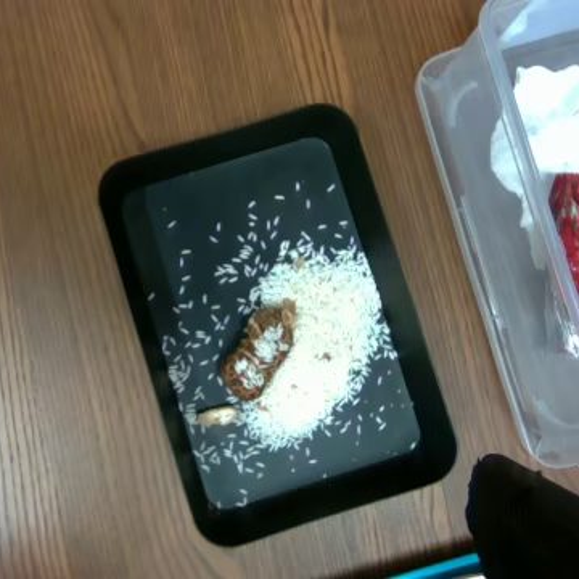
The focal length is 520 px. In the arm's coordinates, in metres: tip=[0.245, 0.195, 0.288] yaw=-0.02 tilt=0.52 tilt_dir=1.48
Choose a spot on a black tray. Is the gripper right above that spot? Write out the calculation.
Black tray: at (179, 190)
Going straight down, the gripper lands at: (203, 362)
Error right in the image ≈ -0.021 m
Error up in the image ≈ 0.129 m
Image right, in the arm's axes = (cos(yaw), sin(yaw)) = (cos(-0.02), sin(-0.02)) = (1.000, -0.020)
Image up, in the arm's axes = (-sin(yaw), cos(yaw)) = (0.020, 1.000)
Move = error right * image right + error up * image up = -0.021 * (1.000, -0.020) + 0.129 * (0.020, 1.000) = (-0.018, 0.129) m
Target = tip + move = (0.245, 0.195) + (-0.018, 0.129) = (0.227, 0.324) m
Distance to move = sqrt((-0.018)^2 + 0.129^2) = 0.130 m
Lined up (within 0.02 m)? 0.130 >= 0.02, so no
